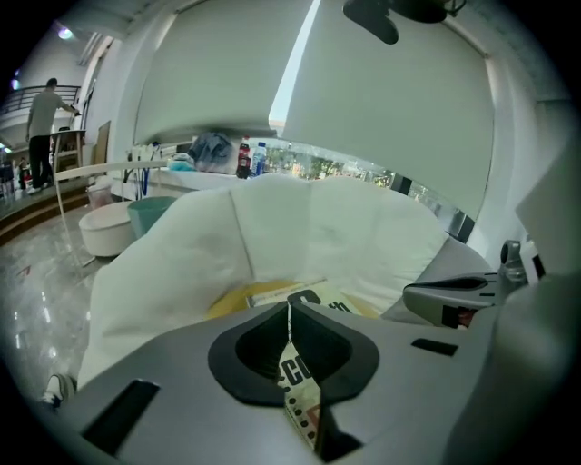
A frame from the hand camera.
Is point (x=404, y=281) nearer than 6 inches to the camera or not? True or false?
False
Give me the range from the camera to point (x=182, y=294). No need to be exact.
7 inches
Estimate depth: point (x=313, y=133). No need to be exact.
26 inches
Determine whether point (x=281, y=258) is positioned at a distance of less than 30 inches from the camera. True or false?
True
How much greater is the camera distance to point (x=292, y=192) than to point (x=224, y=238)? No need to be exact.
5 inches
